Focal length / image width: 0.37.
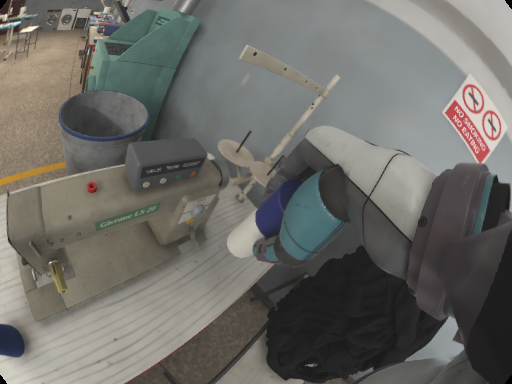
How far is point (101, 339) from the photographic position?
0.677 feet

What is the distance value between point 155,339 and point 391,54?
1225 millimetres

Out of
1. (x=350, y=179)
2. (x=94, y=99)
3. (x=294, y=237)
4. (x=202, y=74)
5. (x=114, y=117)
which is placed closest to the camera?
(x=350, y=179)

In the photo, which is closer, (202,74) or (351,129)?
(351,129)

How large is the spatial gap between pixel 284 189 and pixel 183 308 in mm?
398

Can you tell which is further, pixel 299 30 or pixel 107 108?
pixel 107 108

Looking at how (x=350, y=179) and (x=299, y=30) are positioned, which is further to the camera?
(x=299, y=30)

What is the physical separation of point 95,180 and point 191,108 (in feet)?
3.966

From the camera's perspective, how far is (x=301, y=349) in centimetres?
41.4

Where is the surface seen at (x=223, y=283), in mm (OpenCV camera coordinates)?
(-90, 253, 477)

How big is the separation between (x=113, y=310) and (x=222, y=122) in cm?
108.4

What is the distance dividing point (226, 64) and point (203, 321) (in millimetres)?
1267

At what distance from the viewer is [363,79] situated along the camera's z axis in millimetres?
619

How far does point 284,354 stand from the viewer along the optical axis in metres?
0.457

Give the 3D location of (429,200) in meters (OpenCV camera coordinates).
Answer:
(0.061, 0.003, 0.047)

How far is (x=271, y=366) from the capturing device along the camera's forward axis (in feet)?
1.525

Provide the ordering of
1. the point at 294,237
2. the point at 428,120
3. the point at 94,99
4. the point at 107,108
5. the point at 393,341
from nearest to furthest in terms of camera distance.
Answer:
the point at 294,237, the point at 393,341, the point at 428,120, the point at 94,99, the point at 107,108

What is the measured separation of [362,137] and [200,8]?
158.1 centimetres

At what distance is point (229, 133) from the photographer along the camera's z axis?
109.2 cm

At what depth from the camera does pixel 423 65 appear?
43.7cm

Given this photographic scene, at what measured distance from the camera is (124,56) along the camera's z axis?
79.5cm

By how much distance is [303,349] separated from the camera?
41.0 cm

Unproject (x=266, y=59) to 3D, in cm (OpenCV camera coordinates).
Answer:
(1.6, -20.4, 24.2)
